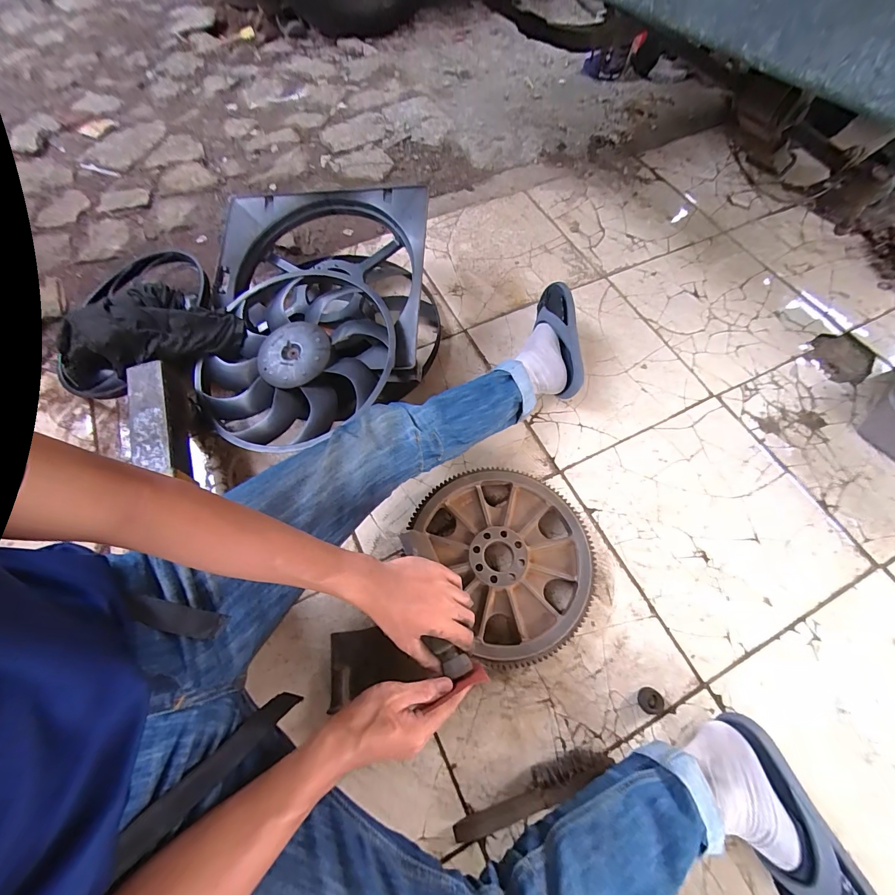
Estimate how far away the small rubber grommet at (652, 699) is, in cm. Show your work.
Opposite edges: (637, 701), (665, 701)
True span across the view ≈ 4.4 cm
Span in the image = 665 − 637 = 28 px
Focal length ≈ 390 px
Depth = focal length × true span / span in the image = 390 × 4.4 / 28 = 61.3 cm
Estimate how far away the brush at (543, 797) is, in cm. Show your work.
Opposite edges: (453, 834), (613, 759)
True span across the view ≈ 24.9 cm
Span in the image = √((613 − 453)² + (834 − 759)²) = 177 px
Depth = focal length × true span / span in the image = 390 × 24.9 / 177 = 54.9 cm
